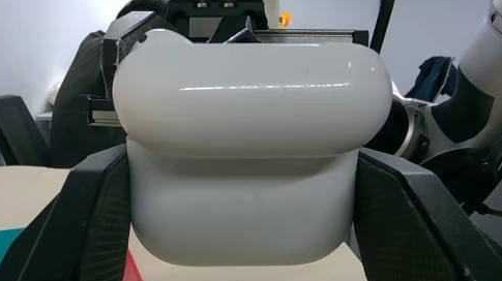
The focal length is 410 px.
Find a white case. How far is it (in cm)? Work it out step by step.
Location: (247, 156)
Edge pixels: (126, 144), (356, 161)
Size in the image = sqrt((356 - 126)**2 + (161 - 144)**2) = 231 px
Physical size ~ 4.9 cm
Distance = focal length * physical size / size in the image = 410 * 4.9 / 231 = 8.7 cm
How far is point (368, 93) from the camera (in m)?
0.074
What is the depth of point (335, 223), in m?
0.086
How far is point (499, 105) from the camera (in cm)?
27.4
